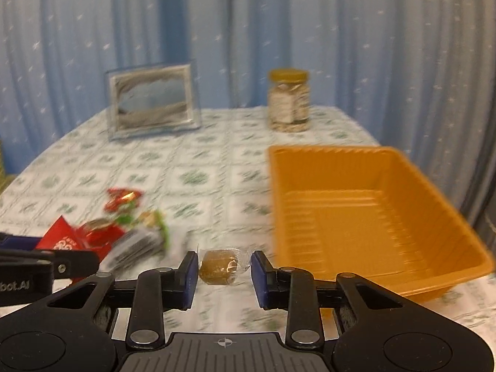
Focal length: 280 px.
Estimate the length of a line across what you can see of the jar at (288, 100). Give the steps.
Actual span ≈ 9.4 cm
Opposite edges: (267, 99), (309, 101)
Span in the image = sqrt((309 - 267)^2 + (101 - 99)^2) = 42 px
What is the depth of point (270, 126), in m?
0.631
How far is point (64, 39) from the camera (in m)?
0.740
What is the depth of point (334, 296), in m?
0.082
